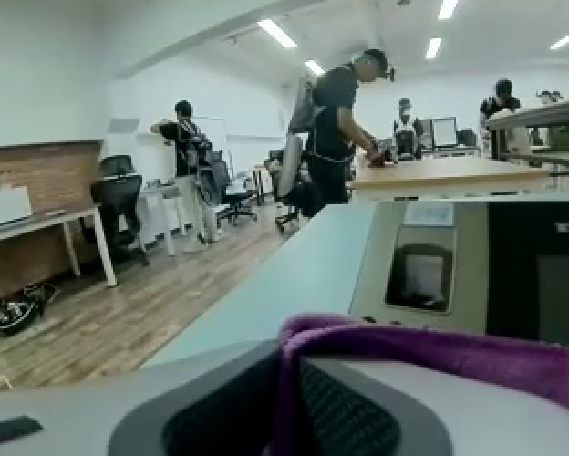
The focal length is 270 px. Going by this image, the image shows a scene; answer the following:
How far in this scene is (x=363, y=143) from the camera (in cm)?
151.5

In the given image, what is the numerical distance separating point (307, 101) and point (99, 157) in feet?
8.883

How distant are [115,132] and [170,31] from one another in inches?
53.85

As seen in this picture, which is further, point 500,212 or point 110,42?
point 110,42

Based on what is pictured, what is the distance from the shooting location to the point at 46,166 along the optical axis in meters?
2.292

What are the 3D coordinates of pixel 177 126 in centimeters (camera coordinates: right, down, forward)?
(-116.6, -108.9, 275.6)

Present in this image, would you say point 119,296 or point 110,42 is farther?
point 110,42

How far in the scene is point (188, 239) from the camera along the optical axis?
3.589 meters

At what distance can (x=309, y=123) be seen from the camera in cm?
156.6

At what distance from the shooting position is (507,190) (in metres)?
0.891

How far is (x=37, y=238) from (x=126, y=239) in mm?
961

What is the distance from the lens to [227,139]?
4.885 metres

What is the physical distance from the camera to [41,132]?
2113 millimetres

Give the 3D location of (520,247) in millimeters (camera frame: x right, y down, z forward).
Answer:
(108, 11, 104)

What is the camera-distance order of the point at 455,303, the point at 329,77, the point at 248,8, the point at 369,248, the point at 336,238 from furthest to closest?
the point at 248,8, the point at 329,77, the point at 336,238, the point at 369,248, the point at 455,303

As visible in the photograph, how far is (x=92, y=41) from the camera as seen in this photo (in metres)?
2.378

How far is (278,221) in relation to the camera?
3.834 metres

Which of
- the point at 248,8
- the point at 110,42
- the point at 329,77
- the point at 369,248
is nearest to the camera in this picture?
the point at 369,248

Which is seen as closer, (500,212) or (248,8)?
(500,212)

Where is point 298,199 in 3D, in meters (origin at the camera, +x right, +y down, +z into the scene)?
(0.163, -0.334, 3.235)

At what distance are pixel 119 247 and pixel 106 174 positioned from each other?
0.770 metres

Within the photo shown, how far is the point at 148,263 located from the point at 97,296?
74.1cm

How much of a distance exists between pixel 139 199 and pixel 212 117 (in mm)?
2112
